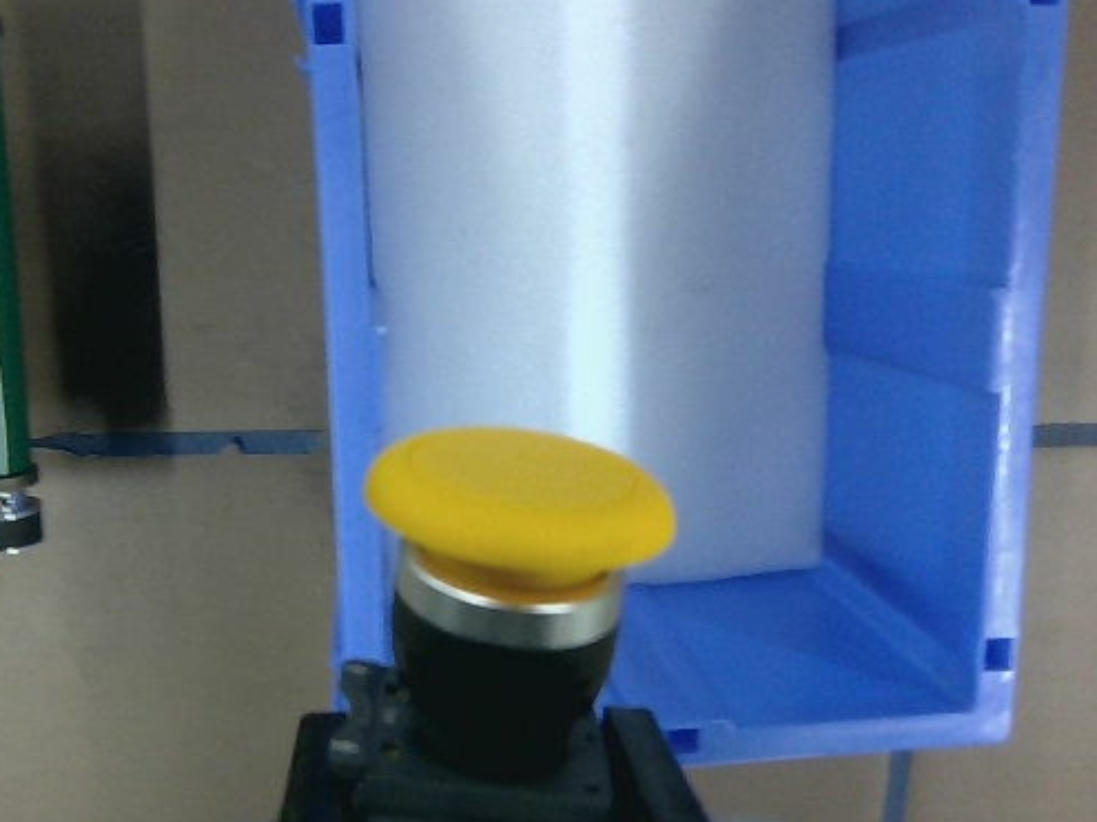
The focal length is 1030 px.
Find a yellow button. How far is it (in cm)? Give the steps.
Position in the image: (544, 510)
Opposite edges: (368, 477), (672, 538)
Size in the image = √((672 - 368)² + (538 - 477)²) = 310 px
Physical size ≈ 4.2 cm
Distance = focal length × physical size / size in the image = 1030 × 4.2 / 310 = 14.0 cm
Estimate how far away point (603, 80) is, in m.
0.371
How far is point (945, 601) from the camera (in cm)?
33.1
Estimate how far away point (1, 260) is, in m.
0.348
